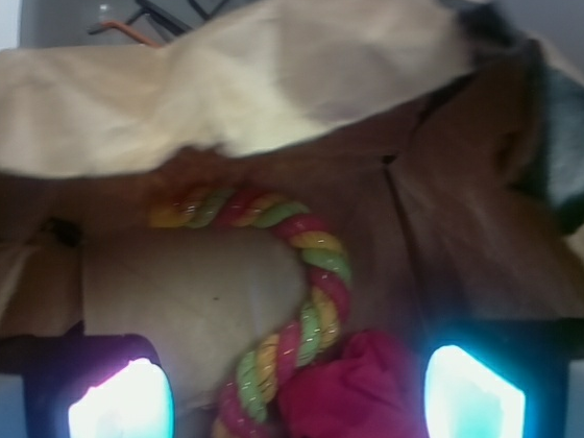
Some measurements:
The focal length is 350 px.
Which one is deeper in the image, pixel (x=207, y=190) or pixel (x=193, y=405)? Pixel (x=207, y=190).
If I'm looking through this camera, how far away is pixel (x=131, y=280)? 14.5cm.
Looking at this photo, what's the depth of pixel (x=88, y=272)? 14.4cm.
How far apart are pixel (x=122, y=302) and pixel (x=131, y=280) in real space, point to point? 1.0cm.
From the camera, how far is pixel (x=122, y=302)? 14.2cm.
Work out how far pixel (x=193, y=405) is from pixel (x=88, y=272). 7.3cm.
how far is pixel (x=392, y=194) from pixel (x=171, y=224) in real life 10.2cm.
